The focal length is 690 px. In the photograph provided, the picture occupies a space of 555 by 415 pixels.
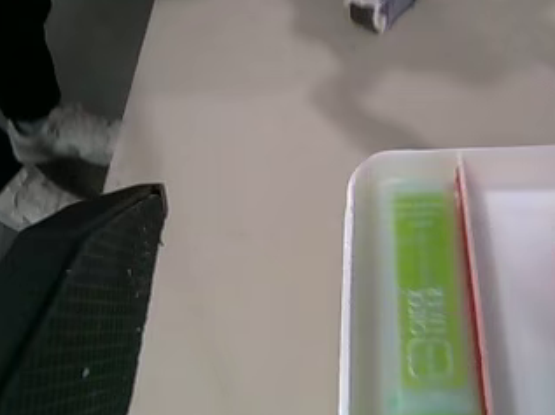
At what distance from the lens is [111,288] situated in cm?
8.4

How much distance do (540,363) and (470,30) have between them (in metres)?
0.149

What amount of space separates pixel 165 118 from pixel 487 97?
0.130 metres

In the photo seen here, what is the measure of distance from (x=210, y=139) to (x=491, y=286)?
12.0cm

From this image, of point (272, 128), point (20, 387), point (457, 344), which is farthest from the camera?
point (272, 128)

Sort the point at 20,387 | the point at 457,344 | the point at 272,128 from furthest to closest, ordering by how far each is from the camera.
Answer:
the point at 272,128 → the point at 457,344 → the point at 20,387

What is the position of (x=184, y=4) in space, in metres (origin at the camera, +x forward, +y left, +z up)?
(0.325, 0.044, 0.096)

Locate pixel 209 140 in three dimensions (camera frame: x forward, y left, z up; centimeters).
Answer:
(27.3, 2.6, 2.6)

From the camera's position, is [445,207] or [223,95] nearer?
[445,207]

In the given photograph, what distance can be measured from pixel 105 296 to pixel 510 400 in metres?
0.157

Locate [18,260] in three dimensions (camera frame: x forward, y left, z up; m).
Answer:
(0.075, 0.026, -0.005)

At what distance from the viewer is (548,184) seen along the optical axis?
0.237 meters

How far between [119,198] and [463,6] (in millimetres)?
247

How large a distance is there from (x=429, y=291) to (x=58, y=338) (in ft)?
0.475

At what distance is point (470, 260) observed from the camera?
205mm

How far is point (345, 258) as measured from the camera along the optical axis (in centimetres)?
22.2

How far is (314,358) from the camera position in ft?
0.718

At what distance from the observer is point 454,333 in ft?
0.628

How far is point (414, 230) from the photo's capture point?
0.693 ft

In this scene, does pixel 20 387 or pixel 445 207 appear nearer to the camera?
pixel 20 387

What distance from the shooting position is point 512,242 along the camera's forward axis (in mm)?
231

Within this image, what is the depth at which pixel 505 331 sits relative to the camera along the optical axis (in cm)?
21.6

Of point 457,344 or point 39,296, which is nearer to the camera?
point 39,296
